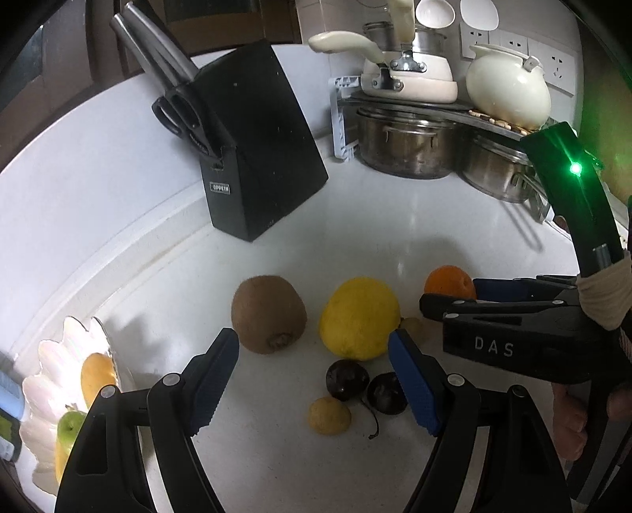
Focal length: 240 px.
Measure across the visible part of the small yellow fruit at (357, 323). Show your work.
Physical size ≈ 5.7 cm
Opposite edges: (341, 357), (379, 281)
Size in pixels = √((379 - 341)² + (357 - 281)²) = 85 px
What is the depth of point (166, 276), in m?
0.265
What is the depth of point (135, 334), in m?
0.207
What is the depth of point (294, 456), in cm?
12.5
